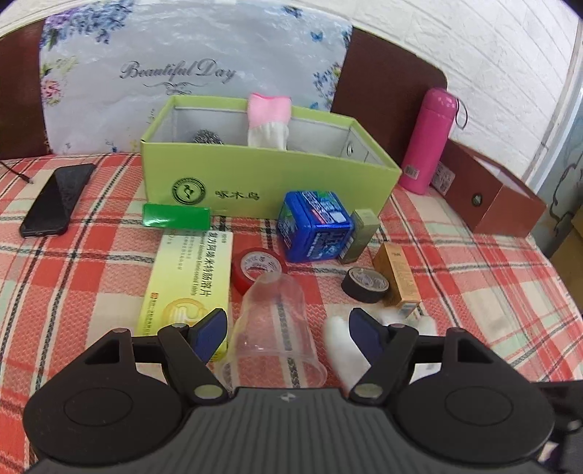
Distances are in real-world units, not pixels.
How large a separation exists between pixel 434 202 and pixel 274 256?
0.357 m

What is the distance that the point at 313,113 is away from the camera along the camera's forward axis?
1.212 feet

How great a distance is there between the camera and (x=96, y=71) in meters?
0.261

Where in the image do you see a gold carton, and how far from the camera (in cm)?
[399,277], 25.3 cm

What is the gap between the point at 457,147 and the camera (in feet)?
1.389

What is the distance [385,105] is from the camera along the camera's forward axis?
0.394 m

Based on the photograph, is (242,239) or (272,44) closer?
(242,239)

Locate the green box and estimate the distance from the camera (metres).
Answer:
(255, 175), 0.259 metres

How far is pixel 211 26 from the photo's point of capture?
267mm

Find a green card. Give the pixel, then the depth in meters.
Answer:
[177, 217], 0.219 meters

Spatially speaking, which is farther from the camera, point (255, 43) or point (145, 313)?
point (255, 43)

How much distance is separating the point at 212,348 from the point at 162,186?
0.636 ft

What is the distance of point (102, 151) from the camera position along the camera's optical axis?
1.167ft

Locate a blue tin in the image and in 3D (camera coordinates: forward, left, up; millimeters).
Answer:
[313, 226], at (239, -24, 18)

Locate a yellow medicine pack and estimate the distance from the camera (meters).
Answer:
[193,281], 0.204 meters

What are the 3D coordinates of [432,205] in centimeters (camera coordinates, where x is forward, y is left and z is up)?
(43.3, -26.0, 7.3)

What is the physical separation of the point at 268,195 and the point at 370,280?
136 millimetres

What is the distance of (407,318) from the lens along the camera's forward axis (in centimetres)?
25.0

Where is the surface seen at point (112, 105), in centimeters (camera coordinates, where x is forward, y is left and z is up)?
(30.9, 26.8, 21.6)

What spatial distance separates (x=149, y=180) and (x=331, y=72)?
0.302 m

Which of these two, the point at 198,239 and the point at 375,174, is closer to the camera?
the point at 198,239

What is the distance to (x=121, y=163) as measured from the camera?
0.327m

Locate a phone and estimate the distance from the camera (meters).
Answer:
[57, 201], 0.237 meters
